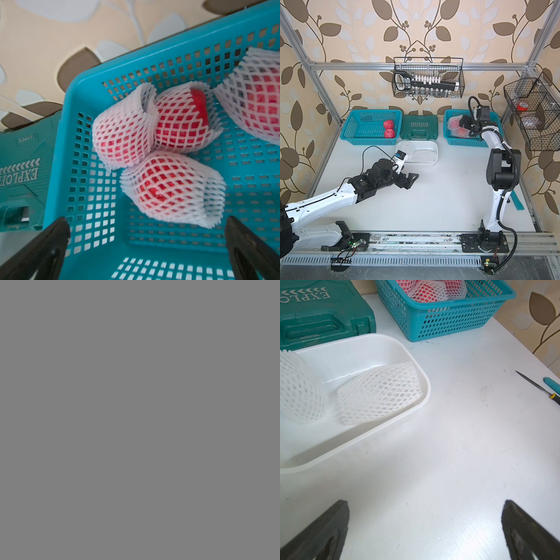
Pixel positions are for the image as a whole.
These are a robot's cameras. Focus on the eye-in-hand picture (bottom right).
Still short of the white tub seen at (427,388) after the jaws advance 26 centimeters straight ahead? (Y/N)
N
